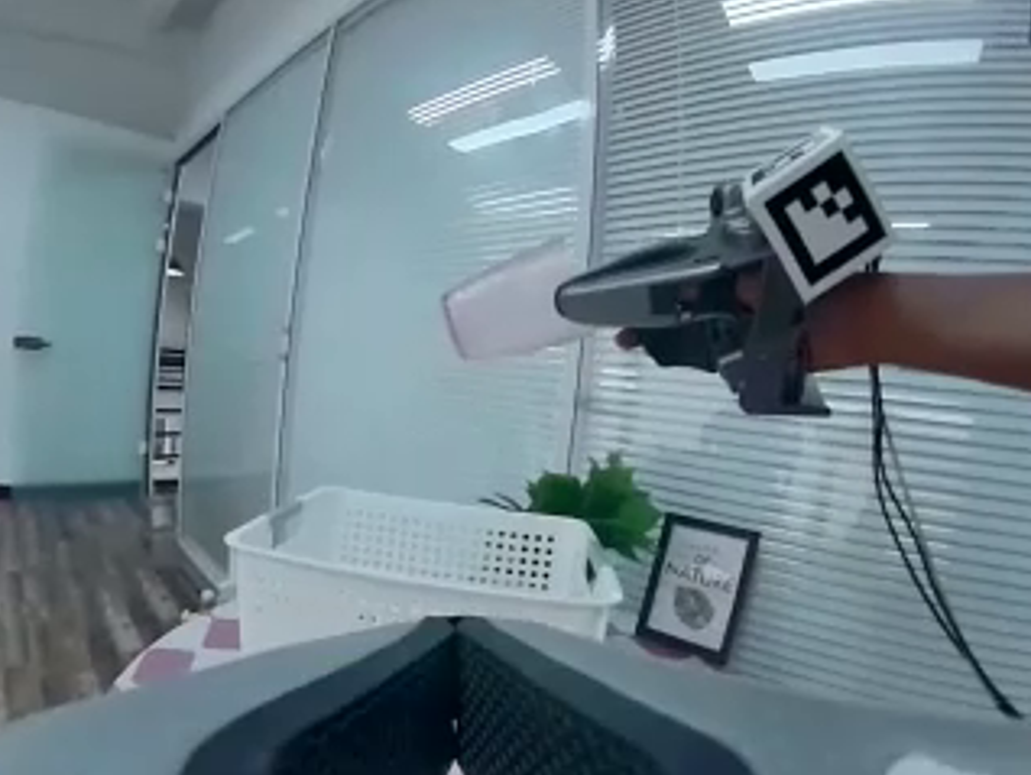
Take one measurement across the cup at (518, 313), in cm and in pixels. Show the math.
Physical span ≈ 6.6 cm
Edge pixels: (501, 263), (531, 352)
Apparent span = sqrt((531 - 501)^2 + (352 - 263)^2) = 94 px
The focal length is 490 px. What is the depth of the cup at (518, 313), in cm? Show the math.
Depth = focal length * physical span / apparent span = 490 * 6.6 / 94 = 34.4 cm
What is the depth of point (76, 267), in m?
2.61
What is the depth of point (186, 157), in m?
2.86
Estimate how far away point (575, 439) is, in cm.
90.5
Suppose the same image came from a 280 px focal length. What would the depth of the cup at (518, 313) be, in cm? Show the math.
Depth = focal length * physical span / apparent span = 280 * 6.6 / 94 = 19.7 cm
